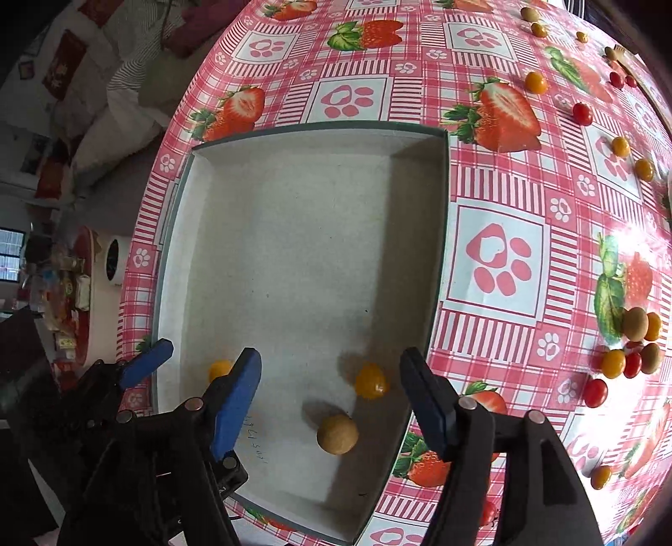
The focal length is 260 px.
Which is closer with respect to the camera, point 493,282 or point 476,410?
point 476,410

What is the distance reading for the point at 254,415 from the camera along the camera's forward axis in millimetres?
182

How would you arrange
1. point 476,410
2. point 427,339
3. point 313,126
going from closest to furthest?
1. point 476,410
2. point 427,339
3. point 313,126

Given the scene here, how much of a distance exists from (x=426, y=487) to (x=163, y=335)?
0.25 metres

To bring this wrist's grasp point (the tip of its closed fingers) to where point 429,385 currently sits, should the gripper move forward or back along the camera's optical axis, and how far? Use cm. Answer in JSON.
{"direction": "back", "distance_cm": 4.5}

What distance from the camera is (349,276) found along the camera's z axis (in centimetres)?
16.5

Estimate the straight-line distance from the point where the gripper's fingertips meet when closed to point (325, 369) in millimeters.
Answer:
41

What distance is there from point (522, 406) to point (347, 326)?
13.5 cm

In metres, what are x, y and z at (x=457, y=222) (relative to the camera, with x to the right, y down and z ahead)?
(0.082, -0.041, 0.147)

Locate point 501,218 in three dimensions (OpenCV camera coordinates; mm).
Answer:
(111, -44, 136)

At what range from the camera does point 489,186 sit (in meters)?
0.14

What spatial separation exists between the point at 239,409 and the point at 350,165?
16.5cm

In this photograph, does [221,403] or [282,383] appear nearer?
[221,403]

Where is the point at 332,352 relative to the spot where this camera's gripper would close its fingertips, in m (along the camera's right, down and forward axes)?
(0.001, 0.006, 0.036)

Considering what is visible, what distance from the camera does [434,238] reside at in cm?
14.9

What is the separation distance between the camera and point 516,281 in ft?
0.43

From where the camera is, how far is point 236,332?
0.629 ft

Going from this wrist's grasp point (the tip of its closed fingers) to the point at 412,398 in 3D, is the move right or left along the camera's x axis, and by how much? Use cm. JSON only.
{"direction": "right", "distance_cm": 3.3}

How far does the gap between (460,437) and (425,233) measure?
0.12 m

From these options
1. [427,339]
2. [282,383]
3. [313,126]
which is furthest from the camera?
[282,383]

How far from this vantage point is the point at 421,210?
0.15 metres

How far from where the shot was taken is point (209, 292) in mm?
204

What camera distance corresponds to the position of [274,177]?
19.1 centimetres

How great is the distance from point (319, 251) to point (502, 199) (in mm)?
131

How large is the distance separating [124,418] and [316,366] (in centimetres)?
12.5

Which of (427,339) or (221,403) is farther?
(427,339)

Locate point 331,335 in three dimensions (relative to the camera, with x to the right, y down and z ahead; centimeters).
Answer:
(0.1, 3.2, 16.6)
